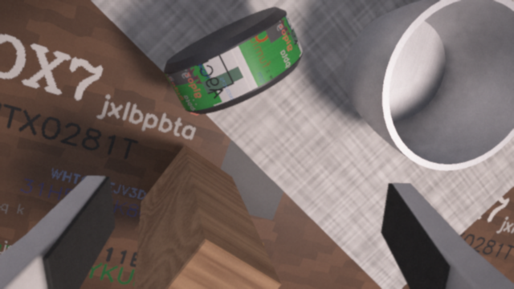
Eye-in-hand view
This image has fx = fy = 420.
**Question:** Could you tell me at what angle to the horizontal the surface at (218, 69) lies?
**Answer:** ~19°

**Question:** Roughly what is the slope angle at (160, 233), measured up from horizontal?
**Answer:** ~90°

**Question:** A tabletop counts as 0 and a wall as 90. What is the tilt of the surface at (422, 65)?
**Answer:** ~0°

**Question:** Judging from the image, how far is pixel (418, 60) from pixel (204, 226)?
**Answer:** ~23.8 centimetres

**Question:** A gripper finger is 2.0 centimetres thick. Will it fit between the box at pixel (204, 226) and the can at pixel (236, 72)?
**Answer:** yes

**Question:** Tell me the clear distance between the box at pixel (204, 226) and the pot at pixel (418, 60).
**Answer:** ~10.3 centimetres

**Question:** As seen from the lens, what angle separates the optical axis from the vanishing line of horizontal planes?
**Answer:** ~69°

